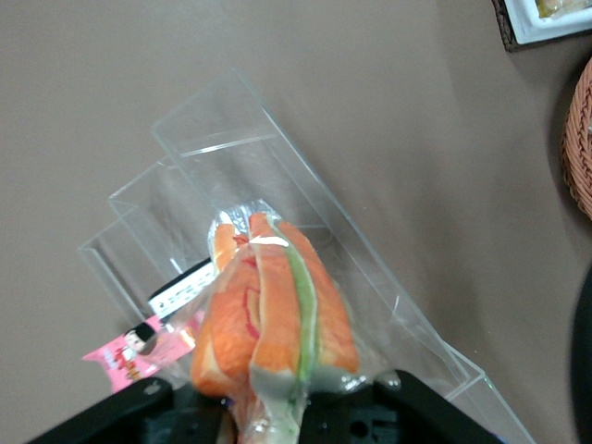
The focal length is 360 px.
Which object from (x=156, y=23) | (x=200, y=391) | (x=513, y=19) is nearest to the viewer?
(x=200, y=391)

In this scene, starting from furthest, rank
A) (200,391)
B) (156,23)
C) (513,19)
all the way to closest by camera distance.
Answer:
(156,23)
(513,19)
(200,391)

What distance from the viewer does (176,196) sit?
1.352 feet

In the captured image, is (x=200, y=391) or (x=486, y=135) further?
(x=486, y=135)

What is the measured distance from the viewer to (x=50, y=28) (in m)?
0.420

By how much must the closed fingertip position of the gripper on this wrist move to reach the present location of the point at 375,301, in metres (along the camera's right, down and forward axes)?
(0.095, 0.036, 0.250)

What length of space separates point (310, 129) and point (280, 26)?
0.421ft

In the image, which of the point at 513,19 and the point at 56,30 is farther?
the point at 56,30

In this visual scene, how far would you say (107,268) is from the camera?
16.17 inches

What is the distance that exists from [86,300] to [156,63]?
11.38 inches

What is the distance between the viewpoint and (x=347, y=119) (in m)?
0.412

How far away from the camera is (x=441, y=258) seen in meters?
0.406

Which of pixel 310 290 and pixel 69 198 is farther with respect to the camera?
pixel 69 198

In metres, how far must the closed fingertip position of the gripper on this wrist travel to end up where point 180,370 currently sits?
0.232

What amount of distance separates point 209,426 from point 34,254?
44.2 centimetres

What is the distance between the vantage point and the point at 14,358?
41.0cm

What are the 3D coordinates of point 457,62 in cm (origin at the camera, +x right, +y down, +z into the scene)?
(18.3, -18.6, 41.1)

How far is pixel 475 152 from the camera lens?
40.8 cm

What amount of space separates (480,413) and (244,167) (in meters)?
0.388

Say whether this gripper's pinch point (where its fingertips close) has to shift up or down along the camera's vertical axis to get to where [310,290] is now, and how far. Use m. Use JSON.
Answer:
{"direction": "up", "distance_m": 0.031}

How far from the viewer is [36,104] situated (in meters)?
0.418

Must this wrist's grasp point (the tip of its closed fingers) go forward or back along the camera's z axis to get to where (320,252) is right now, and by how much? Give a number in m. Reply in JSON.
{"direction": "forward", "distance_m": 0.253}

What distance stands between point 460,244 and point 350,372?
35.1 cm

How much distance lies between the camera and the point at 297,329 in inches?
3.97

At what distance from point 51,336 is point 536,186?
0.588 meters

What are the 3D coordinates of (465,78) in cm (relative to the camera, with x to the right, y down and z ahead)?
(19.2, -16.8, 41.1)

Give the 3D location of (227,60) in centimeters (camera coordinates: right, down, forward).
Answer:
(-8.6, -19.0, 41.6)
